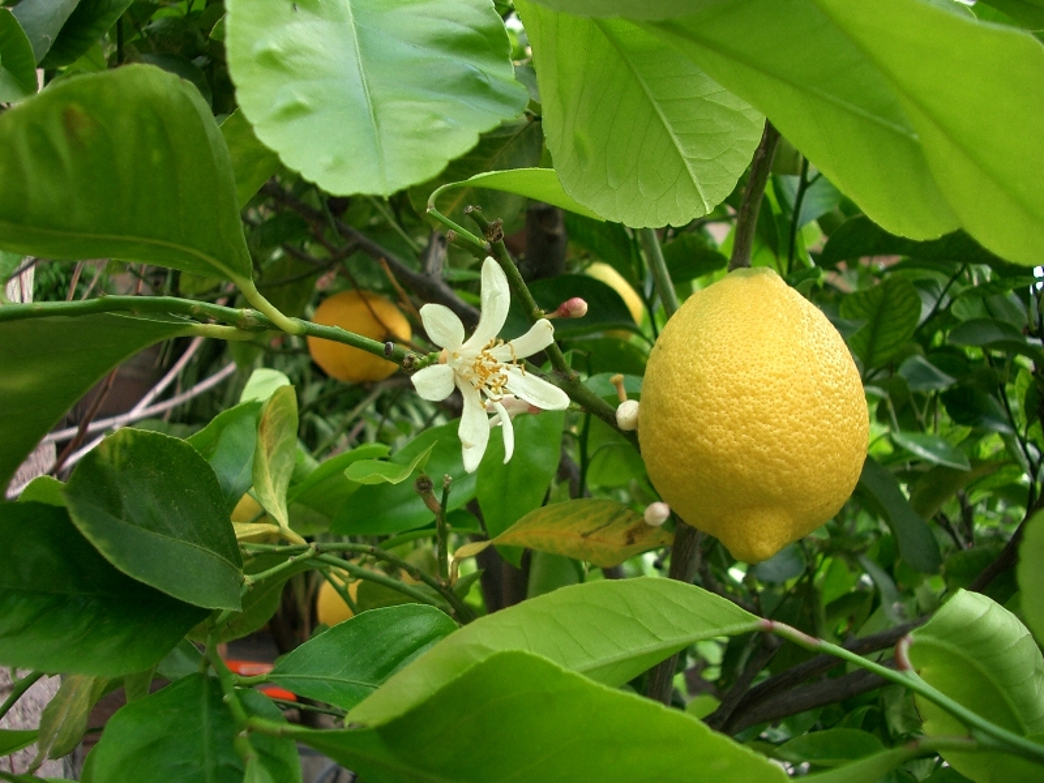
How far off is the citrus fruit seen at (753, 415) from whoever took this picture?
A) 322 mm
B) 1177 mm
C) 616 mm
A
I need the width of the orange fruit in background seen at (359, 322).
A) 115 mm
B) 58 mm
B
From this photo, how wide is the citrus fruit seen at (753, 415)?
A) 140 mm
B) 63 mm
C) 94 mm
B
